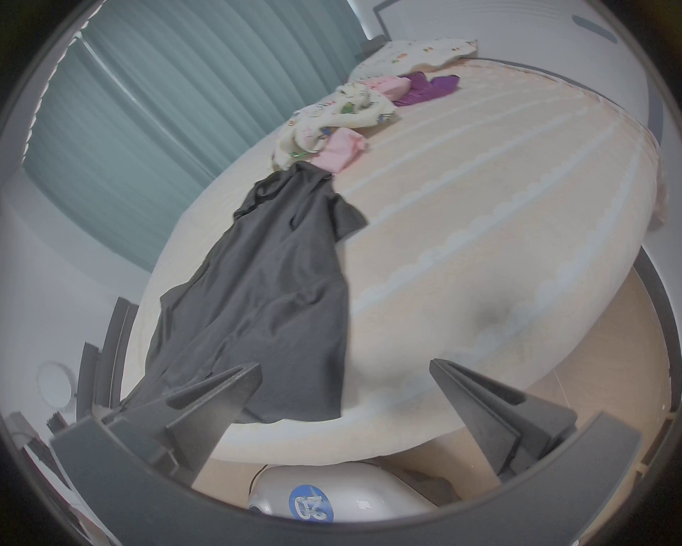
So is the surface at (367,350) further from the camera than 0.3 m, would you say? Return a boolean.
false
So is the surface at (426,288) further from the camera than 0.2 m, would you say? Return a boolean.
false
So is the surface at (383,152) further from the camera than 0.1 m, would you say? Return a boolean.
true
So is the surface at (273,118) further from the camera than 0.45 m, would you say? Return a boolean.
true
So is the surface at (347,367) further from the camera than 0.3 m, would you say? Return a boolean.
false
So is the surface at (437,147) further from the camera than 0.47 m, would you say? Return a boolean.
false
